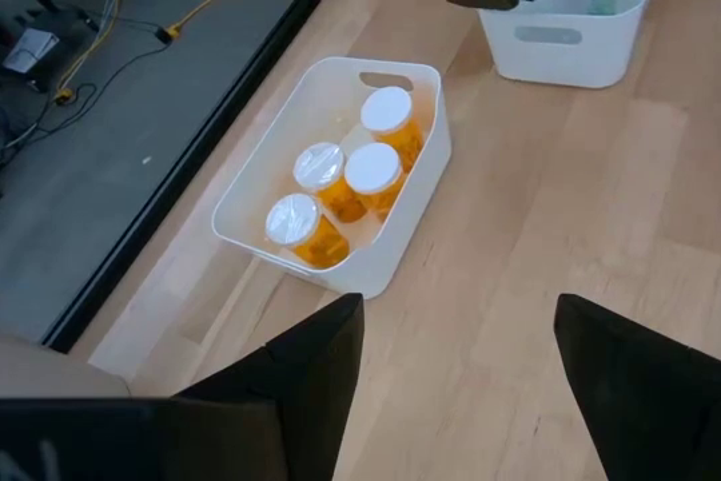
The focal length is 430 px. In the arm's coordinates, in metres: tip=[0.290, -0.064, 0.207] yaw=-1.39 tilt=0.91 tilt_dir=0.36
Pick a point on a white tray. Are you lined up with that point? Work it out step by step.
White tray: pixel (321, 112)
Going straight down, the gripper lands at: (505, 437)
Gap right in the picture ≈ -0.147 m
Gap up in the picture ≈ 0.295 m
Picture right, in the arm's axes = (cos(yaw), sin(yaw)) = (cos(-1.39), sin(-1.39)) = (0.180, -0.984)
Picture up, in the arm's axes = (-sin(yaw), cos(yaw)) = (0.984, 0.180)
Move = gap right × picture right + gap up × picture up = -0.147 × (0.180, -0.984) + 0.295 × (0.984, 0.180) = (0.264, 0.198) m
New position = tip + move = (0.290, -0.064) + (0.264, 0.198) = (0.554, 0.134) m
Length of the move = √(0.264² + 0.198²) = 0.330 m
Lined up (within 0.02 m)? 0.330 ≥ 0.02, so no
